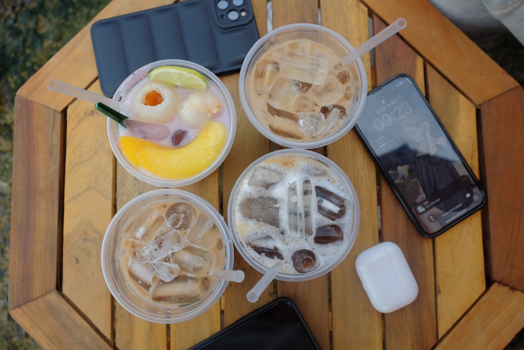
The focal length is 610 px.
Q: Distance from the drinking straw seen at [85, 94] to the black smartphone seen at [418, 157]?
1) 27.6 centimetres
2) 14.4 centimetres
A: 1
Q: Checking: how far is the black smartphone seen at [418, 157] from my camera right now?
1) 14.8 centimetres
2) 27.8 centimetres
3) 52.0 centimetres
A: 3
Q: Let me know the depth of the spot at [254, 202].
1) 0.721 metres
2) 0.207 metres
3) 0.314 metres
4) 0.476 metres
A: 4
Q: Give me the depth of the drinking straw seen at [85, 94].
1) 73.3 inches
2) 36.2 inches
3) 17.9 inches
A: 3
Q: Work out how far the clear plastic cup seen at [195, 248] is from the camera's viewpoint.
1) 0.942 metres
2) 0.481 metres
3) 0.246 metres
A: 2
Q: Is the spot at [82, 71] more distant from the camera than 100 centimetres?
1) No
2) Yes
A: 1
